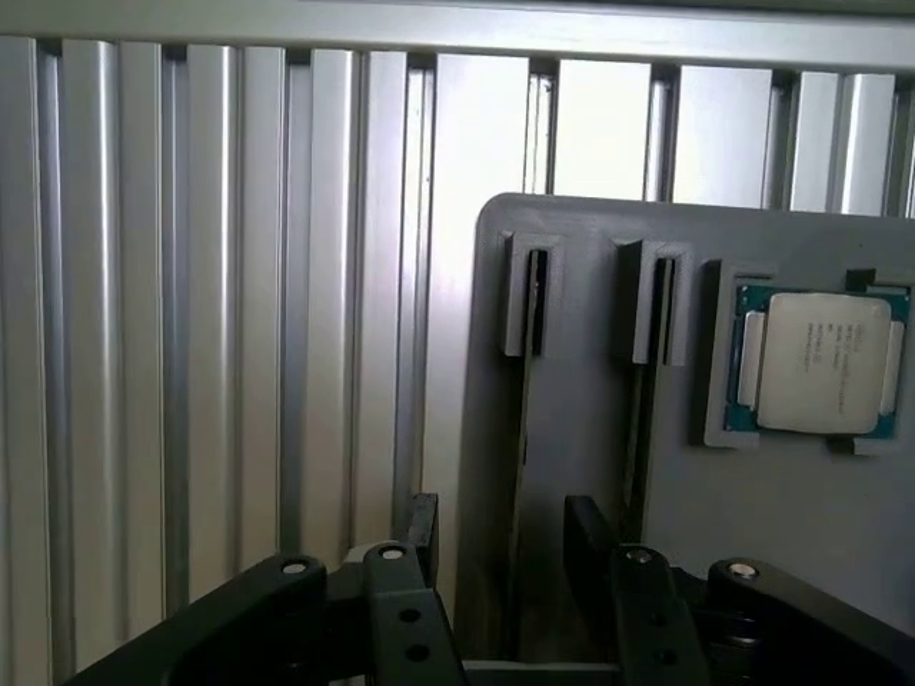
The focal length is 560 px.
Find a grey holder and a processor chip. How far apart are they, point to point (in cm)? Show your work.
Grey holder: at (586, 415), depth ~ 18.4 cm
Processor chip: at (815, 359), depth ~ 16.9 cm
Gap in the image plane ~ 6.9 cm
Depth gap = 18.4 - 16.9 = 1.5 cm
Total distance = sqrt(gap in the image plane**2 + depth gap**2) = sqrt(6.9**2 + 1.5**2) = 7.1 cm
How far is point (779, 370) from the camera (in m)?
0.17
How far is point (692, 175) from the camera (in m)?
0.18
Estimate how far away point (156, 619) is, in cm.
19.1
